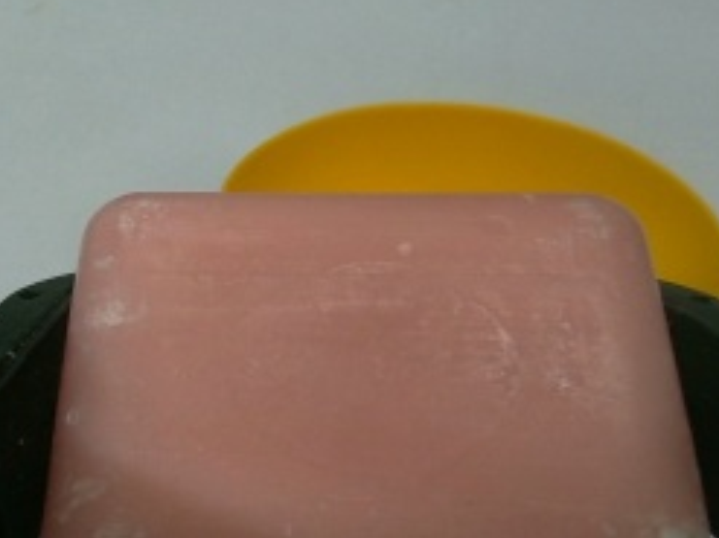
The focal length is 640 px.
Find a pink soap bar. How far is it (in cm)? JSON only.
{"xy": [374, 431], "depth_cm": 7.1}
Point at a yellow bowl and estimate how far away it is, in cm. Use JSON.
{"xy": [394, 146], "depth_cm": 18.5}
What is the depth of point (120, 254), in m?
0.080
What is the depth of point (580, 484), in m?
0.068
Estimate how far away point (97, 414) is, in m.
0.073
